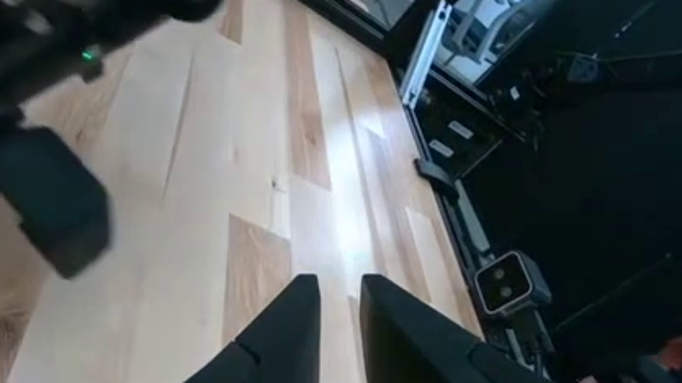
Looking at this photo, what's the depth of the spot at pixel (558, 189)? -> 260.4 centimeters
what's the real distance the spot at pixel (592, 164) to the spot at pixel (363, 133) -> 225.8 centimeters
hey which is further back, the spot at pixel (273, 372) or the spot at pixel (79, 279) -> the spot at pixel (79, 279)
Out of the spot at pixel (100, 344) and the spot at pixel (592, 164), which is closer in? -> the spot at pixel (100, 344)
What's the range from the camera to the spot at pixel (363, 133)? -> 54.8 centimeters
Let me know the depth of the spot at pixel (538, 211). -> 263.8 centimeters
